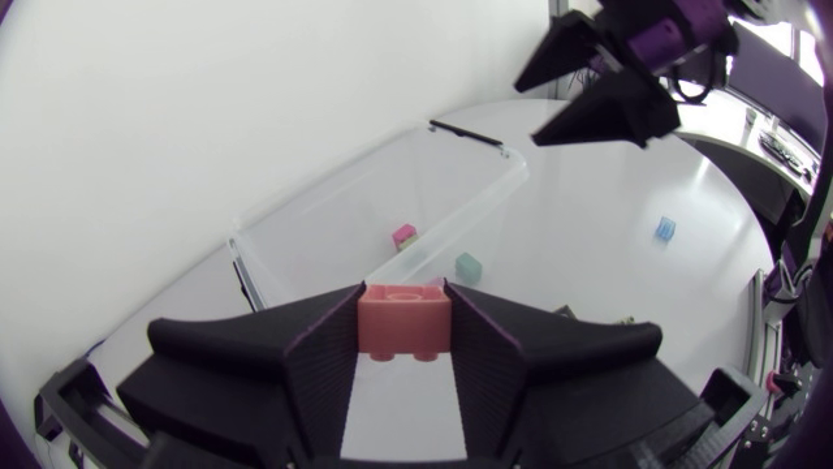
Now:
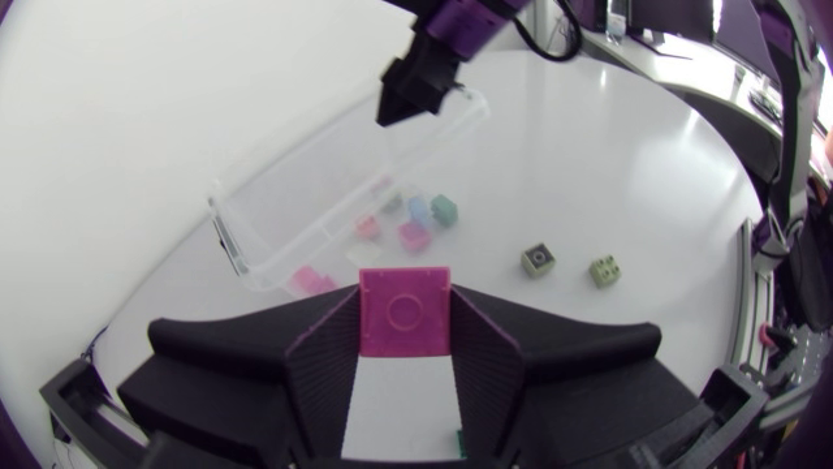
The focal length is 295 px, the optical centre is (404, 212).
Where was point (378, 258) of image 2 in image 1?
hidden
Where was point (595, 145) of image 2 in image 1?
[615, 201]
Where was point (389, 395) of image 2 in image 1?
[406, 450]
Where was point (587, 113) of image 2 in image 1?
[607, 168]
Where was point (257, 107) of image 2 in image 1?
[278, 142]
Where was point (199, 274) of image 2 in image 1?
[207, 307]
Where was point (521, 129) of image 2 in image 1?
[543, 184]
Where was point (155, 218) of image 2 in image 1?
[164, 242]
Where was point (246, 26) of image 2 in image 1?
[274, 57]
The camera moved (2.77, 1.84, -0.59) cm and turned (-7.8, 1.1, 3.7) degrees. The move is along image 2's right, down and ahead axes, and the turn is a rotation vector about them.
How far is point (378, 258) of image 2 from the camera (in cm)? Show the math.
Match in image 1: hidden, so can't triangulate
Depth by eye ≈ 38.6 cm
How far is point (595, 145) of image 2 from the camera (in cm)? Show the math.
Match in image 1: (615, 201)
Lens distortion: too large to triangulate
Depth by eye ≈ 45.7 cm
